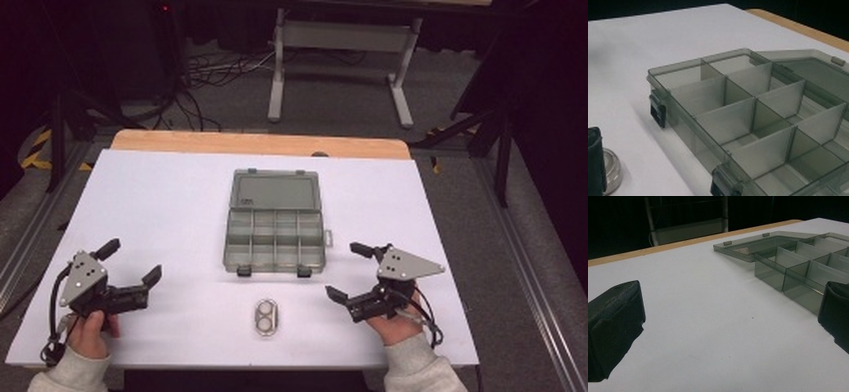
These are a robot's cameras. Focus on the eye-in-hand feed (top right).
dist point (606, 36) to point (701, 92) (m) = 0.289
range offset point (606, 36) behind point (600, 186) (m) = 0.402
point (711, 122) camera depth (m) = 0.232
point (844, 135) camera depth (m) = 0.263
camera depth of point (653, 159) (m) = 0.237
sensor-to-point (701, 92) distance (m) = 0.275
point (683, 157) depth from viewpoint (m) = 0.240
